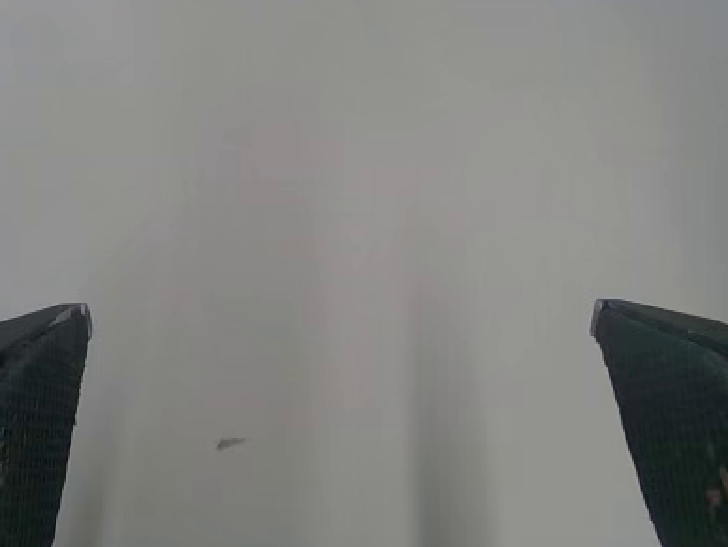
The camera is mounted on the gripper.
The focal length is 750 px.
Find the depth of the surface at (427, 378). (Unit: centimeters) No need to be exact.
19 cm.
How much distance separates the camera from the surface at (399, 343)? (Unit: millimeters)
199 mm.
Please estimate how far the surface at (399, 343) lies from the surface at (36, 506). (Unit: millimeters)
129 mm.
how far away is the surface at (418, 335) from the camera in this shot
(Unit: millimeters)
200 mm.
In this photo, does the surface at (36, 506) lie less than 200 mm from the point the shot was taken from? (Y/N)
Y.
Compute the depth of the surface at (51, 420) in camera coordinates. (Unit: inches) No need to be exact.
3 in.
